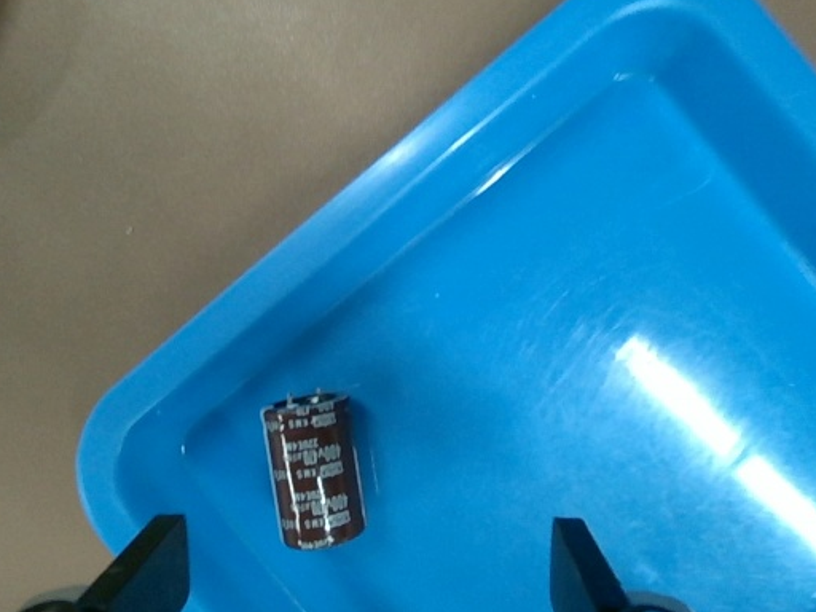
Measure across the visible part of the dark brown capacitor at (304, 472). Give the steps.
True size: about 2.6 cm
Endpoints: (273, 477), (355, 466)
Apparent size = sqrt((355 - 273)^2 + (477 - 466)^2) = 83 px
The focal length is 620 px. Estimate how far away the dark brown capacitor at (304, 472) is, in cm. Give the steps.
Distance from the camera = focal length * true size / apparent size = 620 * 2.6 / 83 = 19.4 cm
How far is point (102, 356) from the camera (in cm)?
23.3
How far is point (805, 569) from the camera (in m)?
0.210
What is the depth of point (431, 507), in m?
0.222
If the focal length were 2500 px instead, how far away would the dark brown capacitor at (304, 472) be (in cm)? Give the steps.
Distance from the camera = focal length * true size / apparent size = 2500 * 2.6 / 83 = 78.3 cm
